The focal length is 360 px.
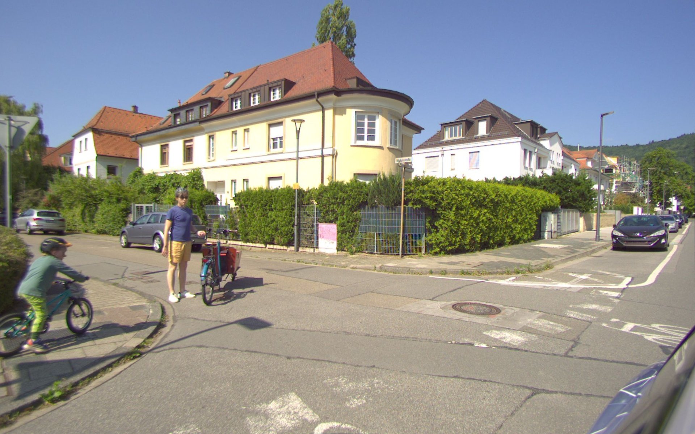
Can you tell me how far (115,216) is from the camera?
70.5 ft

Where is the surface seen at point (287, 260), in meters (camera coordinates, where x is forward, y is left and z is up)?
(11.30, 1.75, -1.45)

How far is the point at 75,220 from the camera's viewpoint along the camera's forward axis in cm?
2547

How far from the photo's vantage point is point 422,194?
10986mm

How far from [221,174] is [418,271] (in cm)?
1855

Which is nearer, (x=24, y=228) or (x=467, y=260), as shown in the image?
(x=467, y=260)

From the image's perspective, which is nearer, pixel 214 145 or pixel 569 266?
pixel 569 266

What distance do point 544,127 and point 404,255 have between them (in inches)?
1576

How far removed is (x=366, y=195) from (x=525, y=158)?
28.5 metres

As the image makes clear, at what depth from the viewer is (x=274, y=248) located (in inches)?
547

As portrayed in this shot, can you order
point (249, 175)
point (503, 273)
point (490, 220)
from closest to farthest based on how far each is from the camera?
point (503, 273) → point (490, 220) → point (249, 175)

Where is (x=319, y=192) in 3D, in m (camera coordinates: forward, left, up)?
(12.41, 0.80, 0.67)

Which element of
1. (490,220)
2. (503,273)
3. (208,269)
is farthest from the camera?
(490,220)

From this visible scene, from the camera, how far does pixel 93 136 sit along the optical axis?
37424mm

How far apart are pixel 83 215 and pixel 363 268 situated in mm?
23566

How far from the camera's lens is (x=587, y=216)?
26.8 metres

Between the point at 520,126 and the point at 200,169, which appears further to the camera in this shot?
the point at 520,126

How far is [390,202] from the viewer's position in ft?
35.9

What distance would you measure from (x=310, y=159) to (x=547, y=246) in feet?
38.8

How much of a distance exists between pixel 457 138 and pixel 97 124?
38497mm

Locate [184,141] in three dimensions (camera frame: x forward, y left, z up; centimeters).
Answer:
(2704, 1192, 515)

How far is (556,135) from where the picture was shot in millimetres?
41132

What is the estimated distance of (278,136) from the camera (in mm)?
21168
